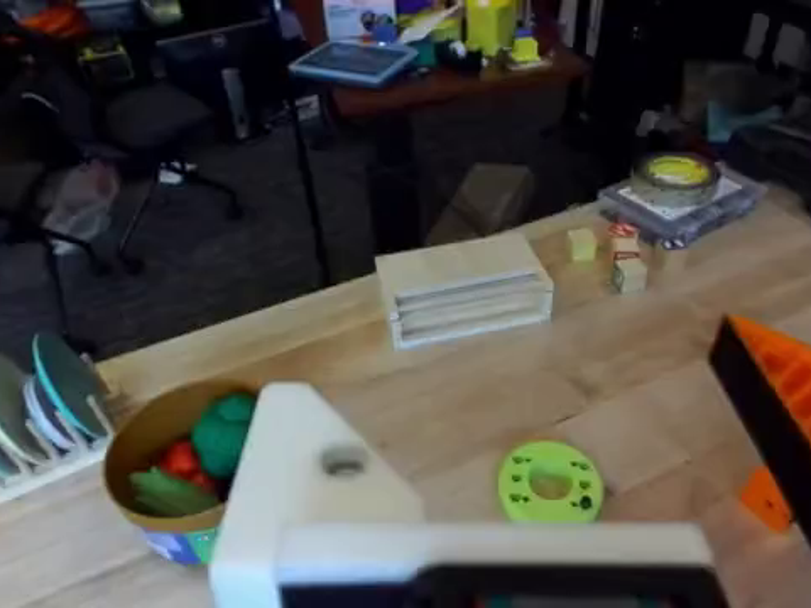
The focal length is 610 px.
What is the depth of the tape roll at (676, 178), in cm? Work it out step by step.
True span ≈ 11.1 cm
Opposite edges: (631, 179), (718, 179)
Span in pixels = 718 − 631 = 87 px
Distance from the camera = focal length × true span / span in pixels = 610 × 11.1 / 87 = 77.8 cm
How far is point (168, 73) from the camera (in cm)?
302.9
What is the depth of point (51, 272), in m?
1.98
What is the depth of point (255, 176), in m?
2.96
